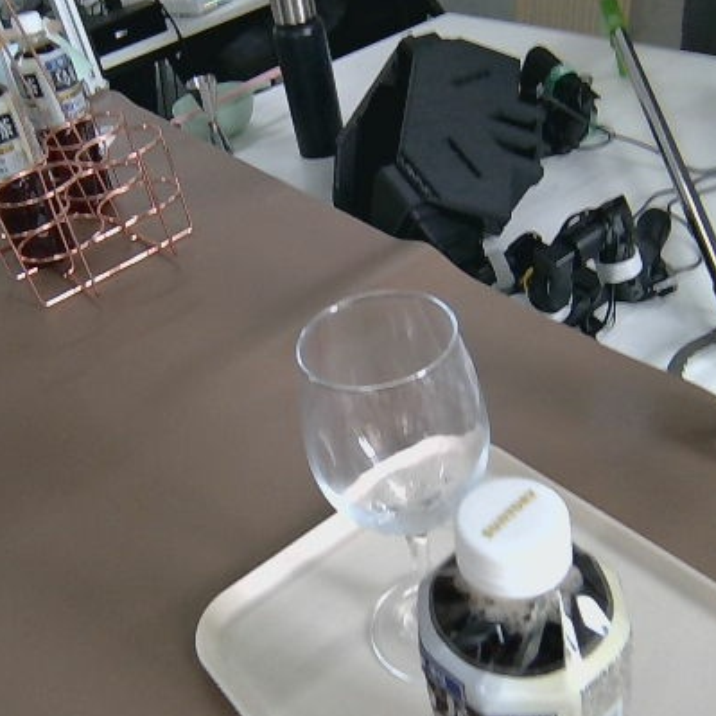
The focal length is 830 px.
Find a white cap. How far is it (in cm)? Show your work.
Pixel: (512, 533)
Endpoints: (456, 538), (571, 538)
Span in the image = 571 − 456 = 115 px
Real span ≈ 3.6 cm
Depth = focal length × real span ÷ span in the image = 830 × 3.6 ÷ 115 = 26.0 cm
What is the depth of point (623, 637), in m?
0.268
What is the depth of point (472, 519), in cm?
27.0
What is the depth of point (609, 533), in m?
0.500
